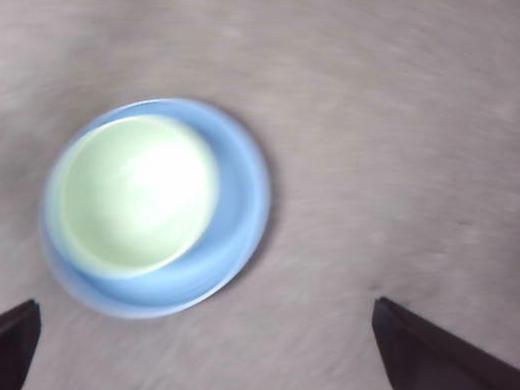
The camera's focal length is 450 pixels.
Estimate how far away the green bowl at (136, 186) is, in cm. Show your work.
True size ≈ 14.0 cm
Opposite edges: (56, 195), (216, 195)
Size in pixels = 216 - 56 = 160 px
Distance from the camera = focal length * true size / size in pixels = 450 * 14.0 / 160 = 39.4 cm
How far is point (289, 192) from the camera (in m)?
0.395
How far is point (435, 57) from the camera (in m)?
0.405
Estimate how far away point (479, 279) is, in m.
0.344
